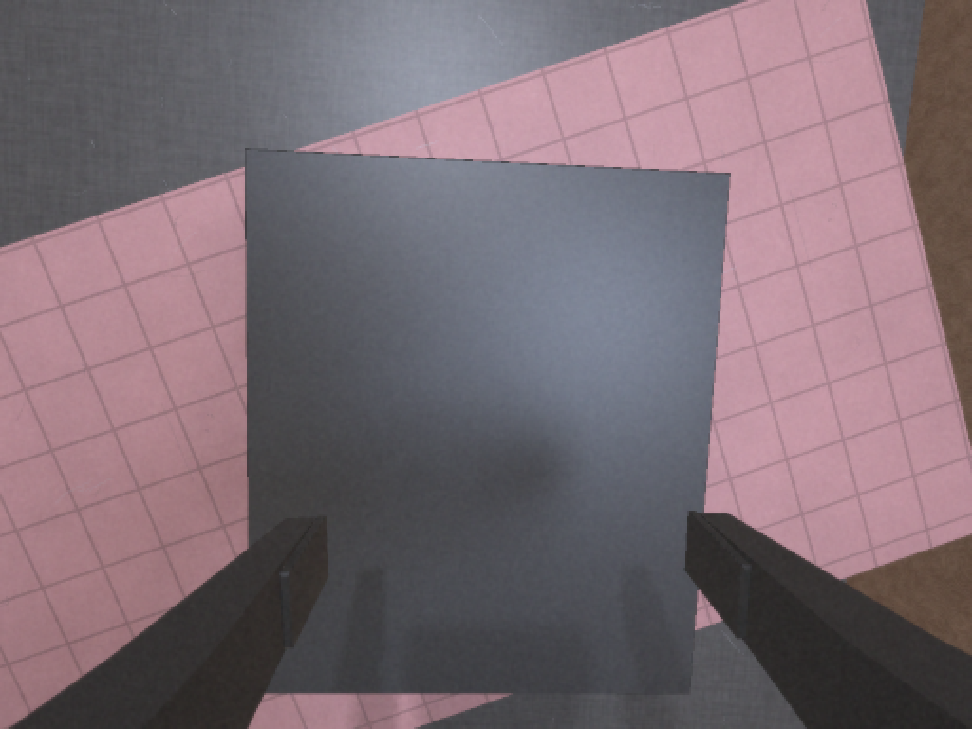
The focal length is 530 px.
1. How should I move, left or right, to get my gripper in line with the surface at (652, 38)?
right
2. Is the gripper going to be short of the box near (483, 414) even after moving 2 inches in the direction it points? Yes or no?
yes
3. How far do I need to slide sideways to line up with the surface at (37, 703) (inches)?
left: 9.6 inches
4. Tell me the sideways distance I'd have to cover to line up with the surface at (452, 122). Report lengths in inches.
left: 0.7 inches
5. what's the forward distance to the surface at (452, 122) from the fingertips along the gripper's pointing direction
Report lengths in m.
~0.143 metres
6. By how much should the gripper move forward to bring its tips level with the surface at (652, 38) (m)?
~0.146 metres
